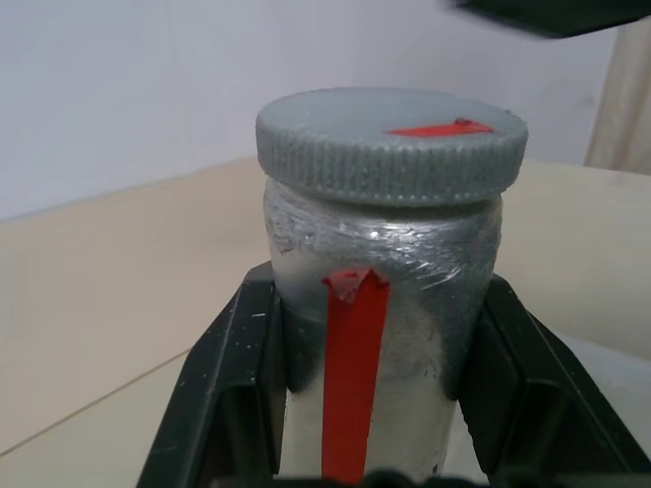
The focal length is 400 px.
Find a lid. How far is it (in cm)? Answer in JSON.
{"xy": [392, 142], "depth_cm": 5.4}
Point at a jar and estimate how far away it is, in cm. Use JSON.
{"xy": [376, 306], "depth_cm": 6.2}
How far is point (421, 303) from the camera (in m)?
0.062
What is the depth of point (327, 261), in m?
0.062
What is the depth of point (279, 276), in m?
0.071
